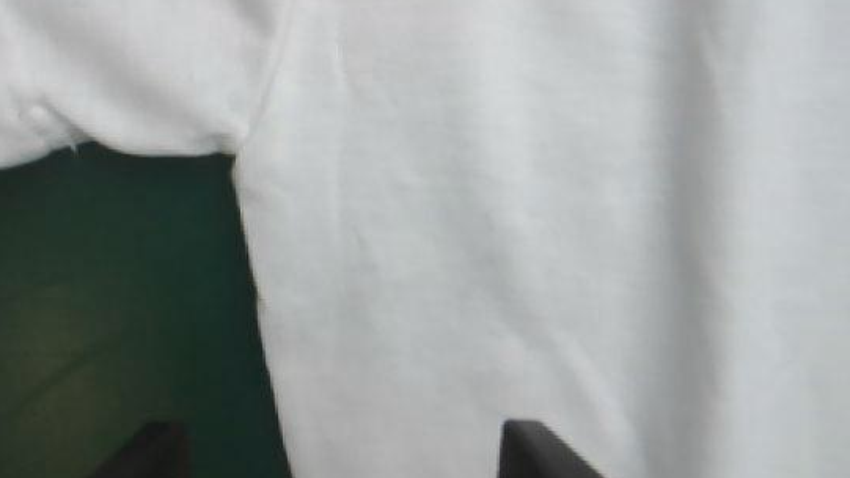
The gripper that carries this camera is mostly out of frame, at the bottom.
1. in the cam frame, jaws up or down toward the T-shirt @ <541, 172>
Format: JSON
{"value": "up"}
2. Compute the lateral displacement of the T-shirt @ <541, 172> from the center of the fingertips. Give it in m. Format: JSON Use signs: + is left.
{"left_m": -0.047}
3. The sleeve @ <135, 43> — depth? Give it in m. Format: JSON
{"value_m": 0.183}
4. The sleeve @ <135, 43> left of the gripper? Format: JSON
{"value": true}
